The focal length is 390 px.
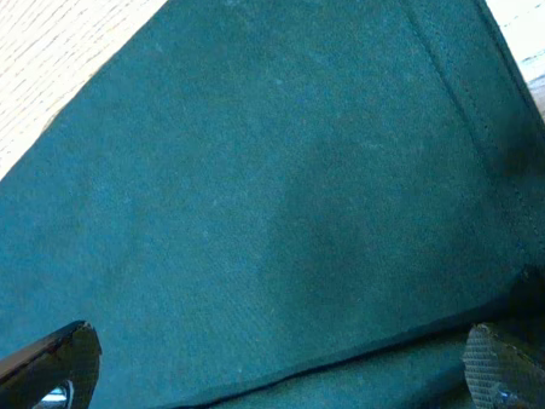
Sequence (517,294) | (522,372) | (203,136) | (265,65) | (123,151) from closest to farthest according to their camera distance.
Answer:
(522,372)
(517,294)
(265,65)
(203,136)
(123,151)

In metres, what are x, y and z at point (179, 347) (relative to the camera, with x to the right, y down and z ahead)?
(-0.052, 0.080, 0.220)

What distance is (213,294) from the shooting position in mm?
200

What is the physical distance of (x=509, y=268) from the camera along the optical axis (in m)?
0.136

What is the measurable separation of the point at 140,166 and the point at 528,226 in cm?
17.2

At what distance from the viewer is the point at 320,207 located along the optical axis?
0.535ft

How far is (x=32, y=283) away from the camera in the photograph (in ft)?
0.895

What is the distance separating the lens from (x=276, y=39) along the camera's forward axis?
15.3cm

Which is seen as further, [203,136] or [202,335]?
[202,335]

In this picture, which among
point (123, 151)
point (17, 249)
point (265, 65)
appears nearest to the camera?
point (265, 65)

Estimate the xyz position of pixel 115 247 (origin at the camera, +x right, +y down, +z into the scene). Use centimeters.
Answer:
(-8.9, 2.4, 22.6)

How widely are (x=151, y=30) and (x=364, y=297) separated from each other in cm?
15.1

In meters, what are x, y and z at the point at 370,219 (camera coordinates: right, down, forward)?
(0.039, 0.006, 0.155)

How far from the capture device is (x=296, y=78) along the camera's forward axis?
0.504 feet

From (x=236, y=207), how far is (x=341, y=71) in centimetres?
7.6

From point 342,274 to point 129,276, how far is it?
0.416 feet

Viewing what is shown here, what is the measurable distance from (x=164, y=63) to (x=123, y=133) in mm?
45

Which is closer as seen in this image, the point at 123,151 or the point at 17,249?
the point at 123,151

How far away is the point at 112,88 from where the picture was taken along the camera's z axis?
19.7 centimetres

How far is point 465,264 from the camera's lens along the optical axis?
14.3cm

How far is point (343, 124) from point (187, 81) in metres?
0.074

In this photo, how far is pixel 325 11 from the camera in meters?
0.142
